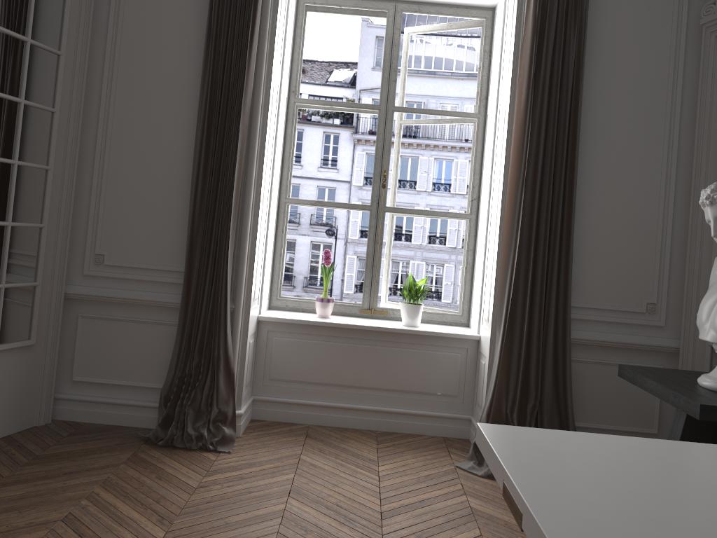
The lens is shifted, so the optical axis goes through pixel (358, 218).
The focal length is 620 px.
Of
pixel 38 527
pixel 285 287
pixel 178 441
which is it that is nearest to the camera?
pixel 38 527

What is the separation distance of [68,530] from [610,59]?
3.77 metres

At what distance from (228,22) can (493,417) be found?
2860 mm

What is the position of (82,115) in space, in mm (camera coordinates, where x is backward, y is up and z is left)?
(-3853, 640, 1715)

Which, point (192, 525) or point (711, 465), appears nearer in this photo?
point (711, 465)

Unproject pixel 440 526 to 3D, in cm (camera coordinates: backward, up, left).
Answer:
(-279, -138, -37)

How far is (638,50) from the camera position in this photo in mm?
3831

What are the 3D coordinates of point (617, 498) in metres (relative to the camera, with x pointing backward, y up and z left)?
(-1.34, -0.60, -0.56)

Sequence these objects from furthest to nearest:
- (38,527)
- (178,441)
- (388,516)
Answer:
(178,441)
(388,516)
(38,527)

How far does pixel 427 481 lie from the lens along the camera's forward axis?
3.30 m

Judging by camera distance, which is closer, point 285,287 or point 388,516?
point 388,516

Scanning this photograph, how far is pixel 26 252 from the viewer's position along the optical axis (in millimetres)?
3459

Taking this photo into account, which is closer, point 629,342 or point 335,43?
point 629,342

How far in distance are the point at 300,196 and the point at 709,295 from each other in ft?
16.8

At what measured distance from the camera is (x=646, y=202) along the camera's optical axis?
12.5ft

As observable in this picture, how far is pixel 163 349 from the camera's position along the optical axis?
380 centimetres

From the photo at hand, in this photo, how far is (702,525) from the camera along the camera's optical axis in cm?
124

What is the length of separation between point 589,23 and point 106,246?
3.30 meters

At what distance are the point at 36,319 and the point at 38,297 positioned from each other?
0.42 ft

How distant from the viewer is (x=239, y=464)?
3.30m

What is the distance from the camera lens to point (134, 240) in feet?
12.5

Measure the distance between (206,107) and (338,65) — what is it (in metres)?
3.90

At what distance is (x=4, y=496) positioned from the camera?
271 cm
